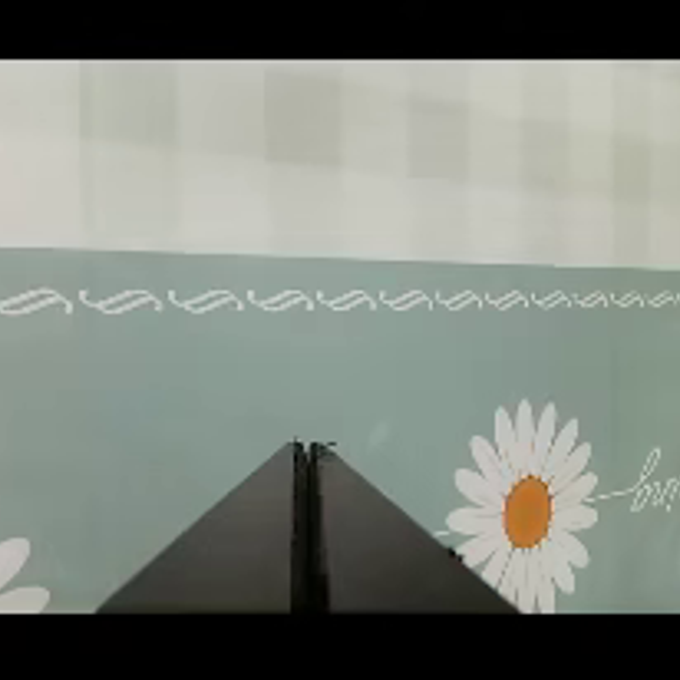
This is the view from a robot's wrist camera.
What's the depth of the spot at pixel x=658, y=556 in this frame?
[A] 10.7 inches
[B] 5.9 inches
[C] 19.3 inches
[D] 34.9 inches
C
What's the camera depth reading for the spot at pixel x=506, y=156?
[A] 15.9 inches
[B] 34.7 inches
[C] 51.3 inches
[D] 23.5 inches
A
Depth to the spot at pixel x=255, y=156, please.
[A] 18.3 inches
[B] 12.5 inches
B
